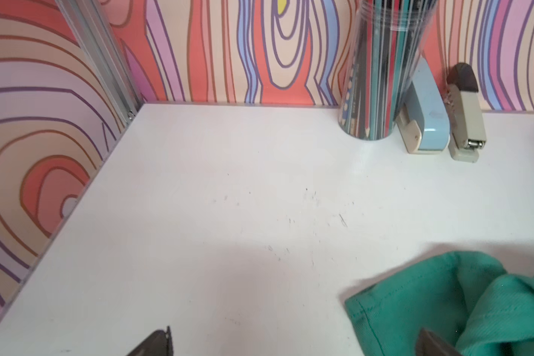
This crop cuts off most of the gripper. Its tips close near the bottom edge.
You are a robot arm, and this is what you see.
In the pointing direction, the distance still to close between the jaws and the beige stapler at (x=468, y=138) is two hundred sixty-one millimetres.
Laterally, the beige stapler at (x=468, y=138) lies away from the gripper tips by two hundred twenty-eight millimetres to the right.
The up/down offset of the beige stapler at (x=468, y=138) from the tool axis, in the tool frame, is ten millimetres up.
